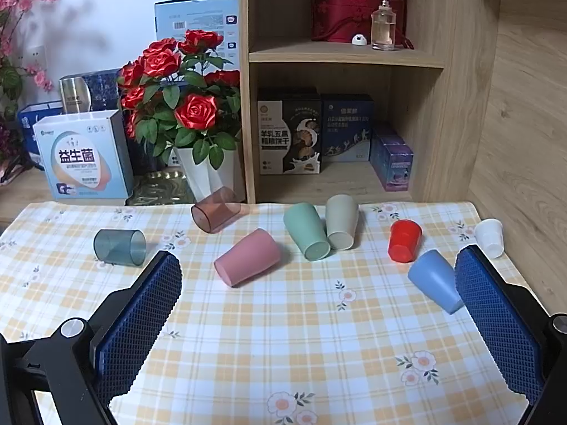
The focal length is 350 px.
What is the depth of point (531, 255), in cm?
56.7
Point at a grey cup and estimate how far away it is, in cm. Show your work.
Pixel: (341, 221)
Opposite edges: (342, 194), (342, 250)
Span in pixels = 250 - 194 = 56 px
Actual span ~ 11.7 cm
Distance = focal length * actual span / span in pixels = 350 * 11.7 / 56 = 73.1 cm
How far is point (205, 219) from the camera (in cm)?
69.7
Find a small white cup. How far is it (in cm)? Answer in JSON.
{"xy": [490, 237], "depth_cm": 63.0}
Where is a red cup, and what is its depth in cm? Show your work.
Pixel: (404, 240)
Opposite edges: (402, 263), (408, 219)
Span in pixels = sqrt((408 - 402)**2 + (263 - 219)**2) = 44 px
Actual span ~ 8.6 cm
Distance = focal length * actual span / span in pixels = 350 * 8.6 / 44 = 68.4 cm
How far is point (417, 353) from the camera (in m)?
0.443
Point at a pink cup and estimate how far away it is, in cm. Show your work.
Pixel: (246, 264)
Opposite edges: (237, 242), (258, 274)
Span in pixels = sqrt((258 - 237)**2 + (274 - 242)**2) = 38 px
Actual span ~ 6.7 cm
Distance = focal length * actual span / span in pixels = 350 * 6.7 / 38 = 61.7 cm
